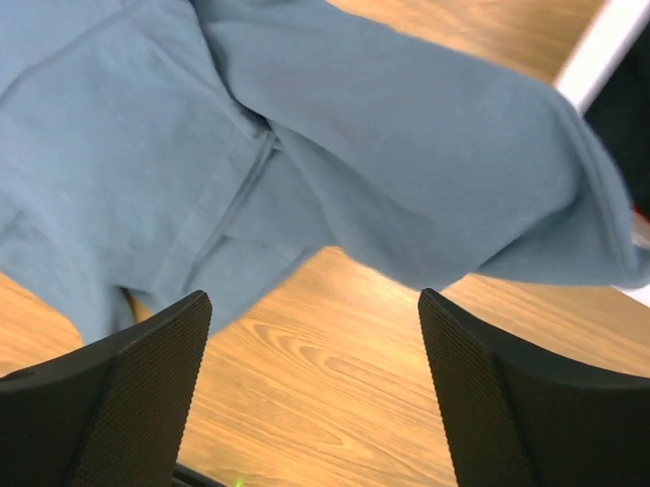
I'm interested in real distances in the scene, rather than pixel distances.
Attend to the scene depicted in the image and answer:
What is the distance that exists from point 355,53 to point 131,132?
171 millimetres

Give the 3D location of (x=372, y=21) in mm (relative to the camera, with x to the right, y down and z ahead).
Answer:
(28, -140, 247)

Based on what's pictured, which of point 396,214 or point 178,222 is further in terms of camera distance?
point 178,222

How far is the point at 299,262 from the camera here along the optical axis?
30.8 centimetres

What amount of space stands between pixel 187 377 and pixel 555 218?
22.8 centimetres

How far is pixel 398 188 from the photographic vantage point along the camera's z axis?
261 mm

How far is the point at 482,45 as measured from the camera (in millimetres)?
243

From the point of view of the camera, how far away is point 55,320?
364 millimetres

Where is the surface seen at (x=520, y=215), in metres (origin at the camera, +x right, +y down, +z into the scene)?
(0.120, -0.019, 0.247)

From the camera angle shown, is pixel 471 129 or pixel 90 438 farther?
pixel 471 129

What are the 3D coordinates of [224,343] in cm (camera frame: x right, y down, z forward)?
(-8.8, 8.3, 34.4)

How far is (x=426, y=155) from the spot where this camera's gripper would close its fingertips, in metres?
0.145

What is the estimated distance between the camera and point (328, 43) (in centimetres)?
25.5

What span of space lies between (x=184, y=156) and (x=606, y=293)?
0.320 m

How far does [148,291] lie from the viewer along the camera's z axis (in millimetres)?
338

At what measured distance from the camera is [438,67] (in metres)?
0.247

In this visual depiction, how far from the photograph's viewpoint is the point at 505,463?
78 mm

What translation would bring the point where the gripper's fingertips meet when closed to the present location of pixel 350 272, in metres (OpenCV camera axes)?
(0.023, 0.000, 0.156)

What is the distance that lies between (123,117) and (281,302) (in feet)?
0.597

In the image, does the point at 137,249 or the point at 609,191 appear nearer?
the point at 609,191

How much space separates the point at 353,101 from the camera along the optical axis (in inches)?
10.12

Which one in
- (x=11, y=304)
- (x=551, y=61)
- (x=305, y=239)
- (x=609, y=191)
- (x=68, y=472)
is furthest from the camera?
(x=11, y=304)

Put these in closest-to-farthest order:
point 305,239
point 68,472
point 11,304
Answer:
point 68,472 < point 305,239 < point 11,304

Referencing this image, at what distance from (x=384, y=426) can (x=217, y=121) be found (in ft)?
0.933

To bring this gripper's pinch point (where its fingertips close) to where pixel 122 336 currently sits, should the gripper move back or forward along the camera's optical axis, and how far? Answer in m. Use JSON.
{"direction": "back", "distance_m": 0.047}

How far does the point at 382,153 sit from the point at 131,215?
0.662ft

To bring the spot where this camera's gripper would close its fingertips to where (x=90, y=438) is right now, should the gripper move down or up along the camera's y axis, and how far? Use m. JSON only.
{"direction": "down", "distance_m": 0.018}
